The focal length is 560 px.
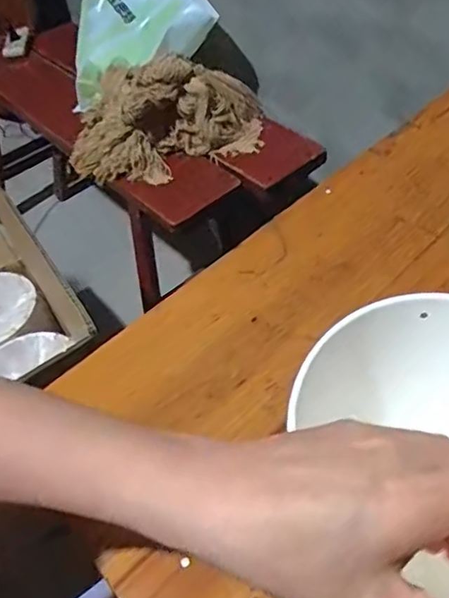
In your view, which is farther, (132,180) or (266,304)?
(132,180)

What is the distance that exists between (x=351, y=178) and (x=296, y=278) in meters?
0.161

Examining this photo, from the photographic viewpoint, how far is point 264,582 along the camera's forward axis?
0.734 ft

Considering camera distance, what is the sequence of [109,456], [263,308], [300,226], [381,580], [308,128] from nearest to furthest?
[381,580]
[109,456]
[263,308]
[300,226]
[308,128]

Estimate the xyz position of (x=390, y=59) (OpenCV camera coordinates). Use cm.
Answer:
(30.4, -43.8, 96.5)

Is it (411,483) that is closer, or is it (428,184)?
(411,483)

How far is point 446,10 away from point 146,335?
75.6cm

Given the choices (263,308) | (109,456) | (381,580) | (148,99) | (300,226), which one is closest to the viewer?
(381,580)

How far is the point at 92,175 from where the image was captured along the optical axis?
3.414ft

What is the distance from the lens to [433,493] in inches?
8.41

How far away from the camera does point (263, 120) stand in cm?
106.9

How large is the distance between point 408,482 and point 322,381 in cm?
9.7

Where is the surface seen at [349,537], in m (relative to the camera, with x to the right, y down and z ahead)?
(0.046, 0.087, 0.214)

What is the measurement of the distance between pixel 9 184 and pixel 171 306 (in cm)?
138.4

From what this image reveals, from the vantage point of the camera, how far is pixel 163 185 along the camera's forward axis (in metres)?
1.021

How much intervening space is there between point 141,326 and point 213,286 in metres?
0.077

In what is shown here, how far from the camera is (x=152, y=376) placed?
48.8 cm

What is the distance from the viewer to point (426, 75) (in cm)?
96.1

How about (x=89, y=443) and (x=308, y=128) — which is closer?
(x=89, y=443)

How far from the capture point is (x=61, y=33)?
4.624ft

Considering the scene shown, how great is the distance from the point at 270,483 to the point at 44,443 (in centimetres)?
11.4

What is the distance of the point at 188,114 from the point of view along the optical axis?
981 millimetres

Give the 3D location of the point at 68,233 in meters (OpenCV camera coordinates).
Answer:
(-0.529, -0.228, 1.900)
